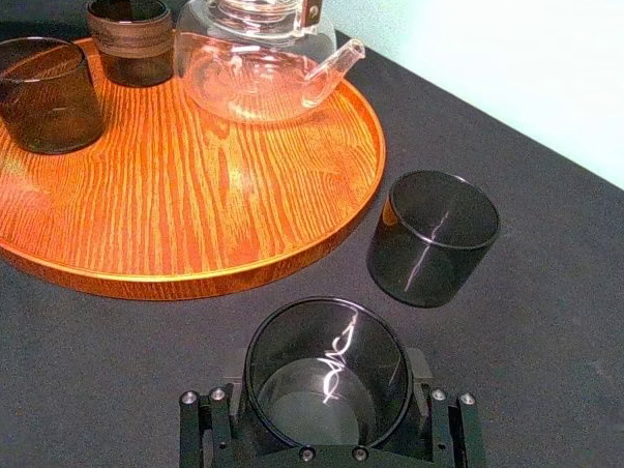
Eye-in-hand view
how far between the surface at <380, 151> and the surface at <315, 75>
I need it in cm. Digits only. 8.1
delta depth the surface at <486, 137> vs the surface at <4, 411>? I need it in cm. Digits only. 21.9
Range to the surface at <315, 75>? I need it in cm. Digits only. 32.8
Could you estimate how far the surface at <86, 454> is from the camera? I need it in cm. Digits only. 17.7
